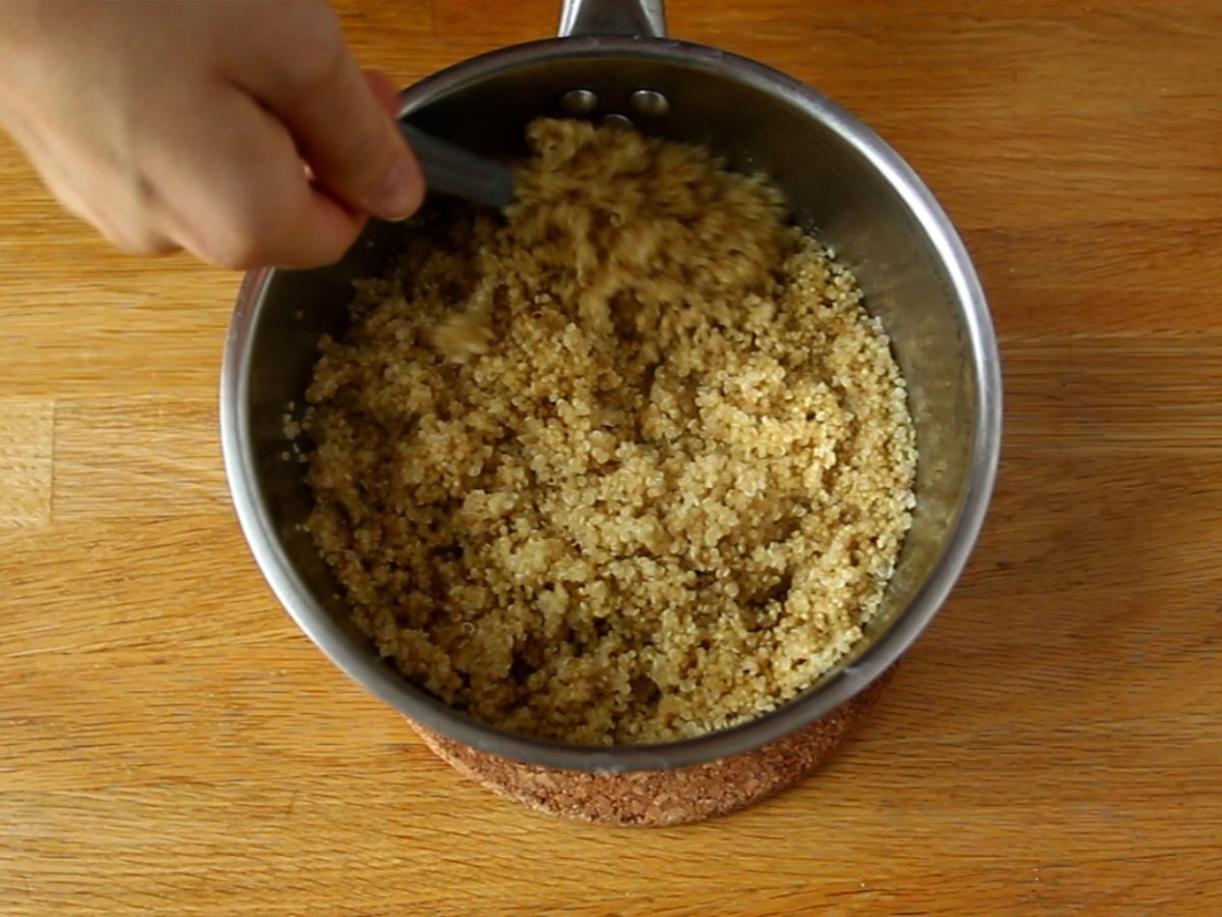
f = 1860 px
**Question:** How wide is the dark utensil handle where the fingers would close on it? Measure in cm. Return JSON.
**Answer:** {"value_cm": 1.5}

**Question:** What's the range from the camera to the dark utensil handle? Measure in cm. Return JSON.
**Answer:** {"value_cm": 56.1}

